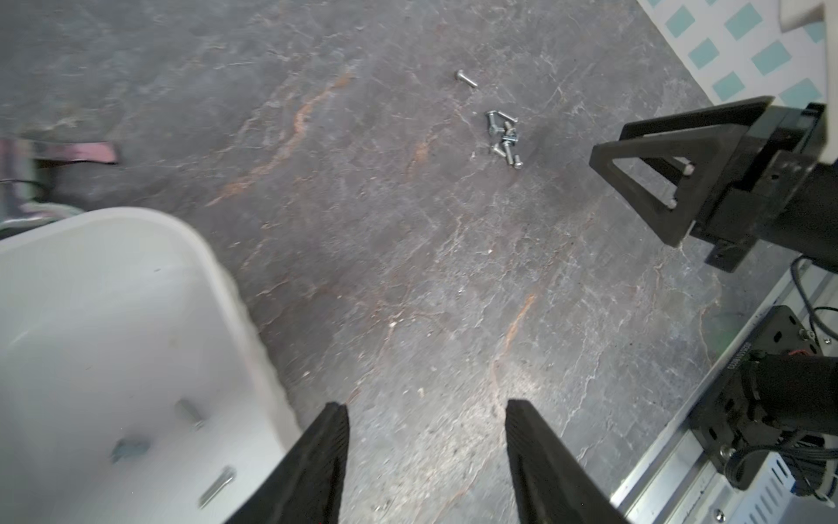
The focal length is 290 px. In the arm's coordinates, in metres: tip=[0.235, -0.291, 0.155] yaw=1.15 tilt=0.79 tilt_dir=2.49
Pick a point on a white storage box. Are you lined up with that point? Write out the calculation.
White storage box: at (129, 332)
Where the gripper would land, going straight down: (381, 379)
Gap right in the picture ≈ -0.171 m
Gap up in the picture ≈ 0.031 m
Picture right, in the arm's axes = (cos(yaw), sin(yaw)) = (cos(1.15), sin(1.15)) = (0.408, 0.913)
Picture up, in the arm's axes = (-sin(yaw), cos(yaw)) = (-0.913, 0.408)
Move = gap right × picture right + gap up × picture up = -0.171 × (0.408, 0.913) + 0.031 × (-0.913, 0.408) = (-0.098, -0.143) m
New position = tip + move = (0.235, -0.291) + (-0.098, -0.143) = (0.137, -0.434) m
Length of the move = √((-0.098)² + (-0.143)²) = 0.173 m
Lined up (within 0.02 m)? 0.173 ≥ 0.02, so no
